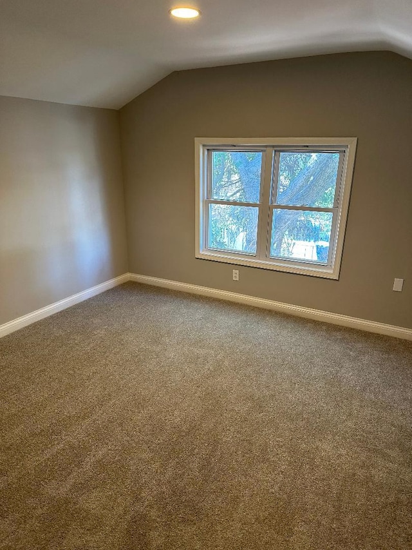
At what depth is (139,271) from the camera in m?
4.37

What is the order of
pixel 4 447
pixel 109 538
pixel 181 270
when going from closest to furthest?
pixel 109 538, pixel 4 447, pixel 181 270

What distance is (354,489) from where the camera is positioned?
67.8 inches

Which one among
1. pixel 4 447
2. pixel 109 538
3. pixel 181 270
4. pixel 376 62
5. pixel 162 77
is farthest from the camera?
pixel 181 270

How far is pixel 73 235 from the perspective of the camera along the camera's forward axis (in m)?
3.60

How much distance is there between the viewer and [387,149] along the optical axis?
2752mm

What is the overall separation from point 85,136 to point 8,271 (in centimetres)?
153

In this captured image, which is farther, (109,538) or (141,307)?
(141,307)

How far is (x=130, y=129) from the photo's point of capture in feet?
12.6

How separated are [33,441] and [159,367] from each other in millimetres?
958

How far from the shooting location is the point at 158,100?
3555 millimetres

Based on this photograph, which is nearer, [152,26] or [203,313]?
[152,26]

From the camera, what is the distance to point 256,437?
203 centimetres

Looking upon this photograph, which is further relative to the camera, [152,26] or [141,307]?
[141,307]

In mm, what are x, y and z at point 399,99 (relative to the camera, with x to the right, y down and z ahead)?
(1448, -1311, 2621)

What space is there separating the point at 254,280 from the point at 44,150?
2.35m

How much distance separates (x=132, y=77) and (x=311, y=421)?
319 cm

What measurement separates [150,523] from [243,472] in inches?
20.1

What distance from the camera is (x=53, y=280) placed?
11.4 ft

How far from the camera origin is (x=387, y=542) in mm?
1485

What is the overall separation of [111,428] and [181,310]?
65.0 inches

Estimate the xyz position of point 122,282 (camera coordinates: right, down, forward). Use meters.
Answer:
(-1.04, 0.10, 4.35)

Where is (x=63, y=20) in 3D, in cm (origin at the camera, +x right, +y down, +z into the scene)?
(-83, -147, 203)
